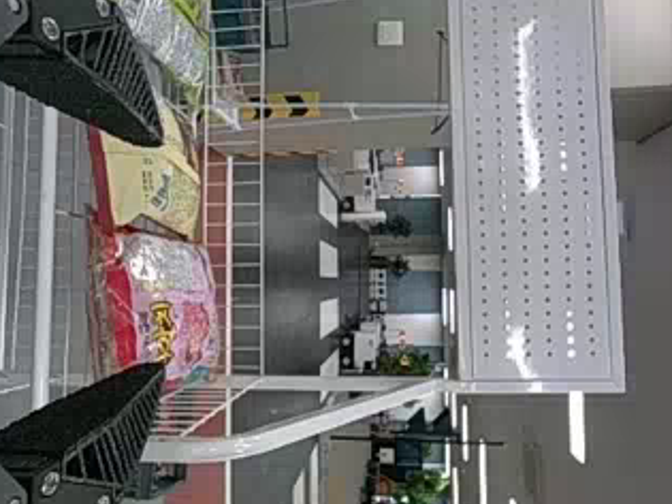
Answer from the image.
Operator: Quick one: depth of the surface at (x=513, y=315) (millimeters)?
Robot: 527mm
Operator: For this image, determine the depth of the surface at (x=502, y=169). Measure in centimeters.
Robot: 55.3cm
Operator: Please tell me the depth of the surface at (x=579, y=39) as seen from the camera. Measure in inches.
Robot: 22.3in
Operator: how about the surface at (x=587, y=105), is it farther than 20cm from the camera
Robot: yes
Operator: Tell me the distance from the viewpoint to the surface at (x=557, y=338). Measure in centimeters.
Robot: 52.0cm
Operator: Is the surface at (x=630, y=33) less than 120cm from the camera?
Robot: no
